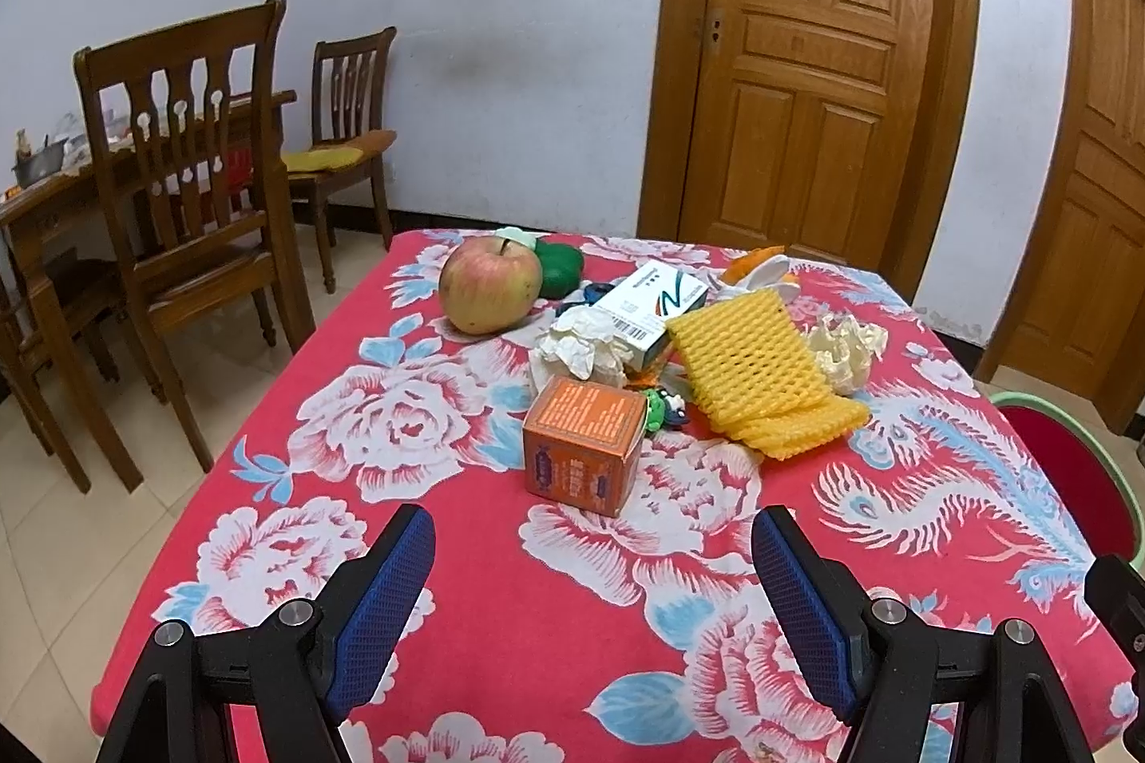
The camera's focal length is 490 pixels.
I'd like to know the width of the apple. Use mm.
Approximately 68 millimetres.
I need the width of the small orange box. Use mm.
Approximately 52 millimetres.
Say which is nearer to the lens: the white carton or the small orange box.
The small orange box.
